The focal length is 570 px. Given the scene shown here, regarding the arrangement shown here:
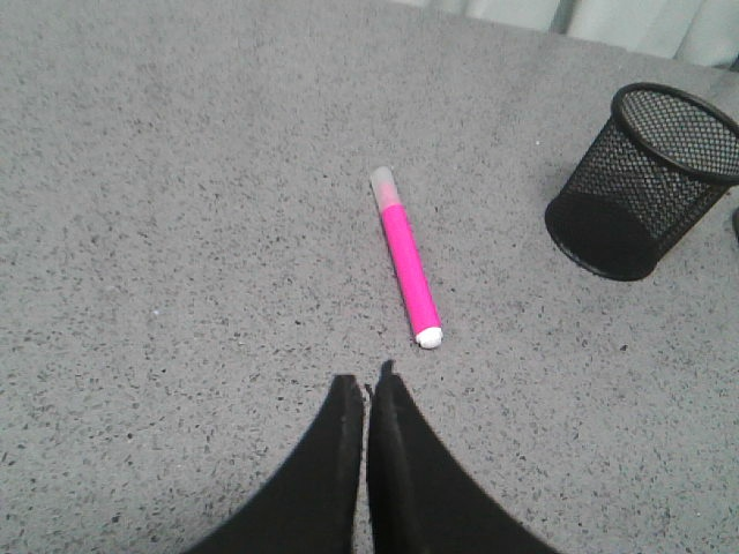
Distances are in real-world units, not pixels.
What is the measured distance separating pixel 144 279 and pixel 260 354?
7.4cm

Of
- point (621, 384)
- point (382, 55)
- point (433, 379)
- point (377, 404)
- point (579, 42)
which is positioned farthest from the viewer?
point (579, 42)

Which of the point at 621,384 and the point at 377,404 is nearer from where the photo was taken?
the point at 377,404

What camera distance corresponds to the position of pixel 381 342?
0.31 metres

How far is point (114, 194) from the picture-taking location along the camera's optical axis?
33.1 centimetres

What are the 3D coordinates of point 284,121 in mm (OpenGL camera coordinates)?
(-62, 95, -411)

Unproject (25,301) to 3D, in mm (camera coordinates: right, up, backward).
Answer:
(-165, -23, -276)

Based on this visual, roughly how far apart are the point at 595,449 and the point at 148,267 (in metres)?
0.25

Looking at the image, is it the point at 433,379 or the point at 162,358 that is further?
the point at 433,379

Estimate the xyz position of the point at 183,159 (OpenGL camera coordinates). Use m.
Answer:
(-0.118, 0.059, -0.361)

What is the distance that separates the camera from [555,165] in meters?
0.45

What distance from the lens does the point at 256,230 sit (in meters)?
0.34

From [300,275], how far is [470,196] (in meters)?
0.15

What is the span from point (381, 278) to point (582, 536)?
163mm

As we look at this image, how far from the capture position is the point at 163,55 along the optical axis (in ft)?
1.40

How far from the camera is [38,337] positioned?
26.6cm

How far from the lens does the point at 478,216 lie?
39.1 cm

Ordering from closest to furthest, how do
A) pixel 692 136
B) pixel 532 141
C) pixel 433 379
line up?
pixel 433 379 → pixel 692 136 → pixel 532 141

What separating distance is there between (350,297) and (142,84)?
21.9cm

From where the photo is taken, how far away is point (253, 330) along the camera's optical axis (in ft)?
0.96

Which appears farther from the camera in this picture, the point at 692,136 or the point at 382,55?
the point at 382,55

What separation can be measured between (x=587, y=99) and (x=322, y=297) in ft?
1.16

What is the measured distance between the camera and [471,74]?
51.4 cm
